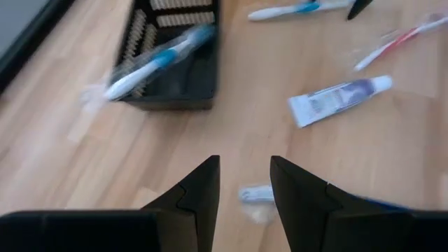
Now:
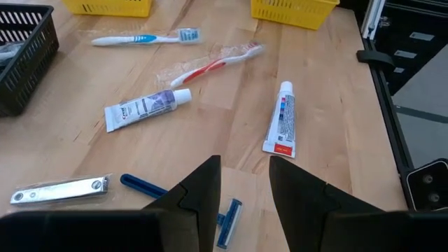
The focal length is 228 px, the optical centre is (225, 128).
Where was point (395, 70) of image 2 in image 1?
out of view
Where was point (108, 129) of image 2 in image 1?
[300, 125]
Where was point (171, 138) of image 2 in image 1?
[370, 136]
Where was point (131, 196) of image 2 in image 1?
hidden
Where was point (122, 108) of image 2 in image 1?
[313, 101]
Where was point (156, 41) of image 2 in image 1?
[319, 9]
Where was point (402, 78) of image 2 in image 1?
out of view
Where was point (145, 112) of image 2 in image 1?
[342, 106]
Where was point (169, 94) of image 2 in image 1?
[368, 83]
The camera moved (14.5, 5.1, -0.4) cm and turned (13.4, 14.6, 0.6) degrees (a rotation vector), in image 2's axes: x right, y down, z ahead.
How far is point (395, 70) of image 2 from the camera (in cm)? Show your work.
Same point in image 1: out of view, so can't triangulate
Depth by eye ≈ 55.6 cm
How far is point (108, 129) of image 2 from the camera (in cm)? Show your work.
Same point in image 1: (300, 125)
Lens distortion: small
Without the rotation = (300, 125) rotated by (-13.4, -14.6, -0.6) degrees = (240, 178)
Shift in x = 240 − 108 = 132 px
Pixels from centre = 240 − 225 = 15 px
Depth = (focal length × move right − pixels from centre × move ahead) / shift = (228 × 14.5 − 15 × (-0.4)) / 132 = (3306 − (-6)) / 132 = 3312 / 132 = 25.1 cm
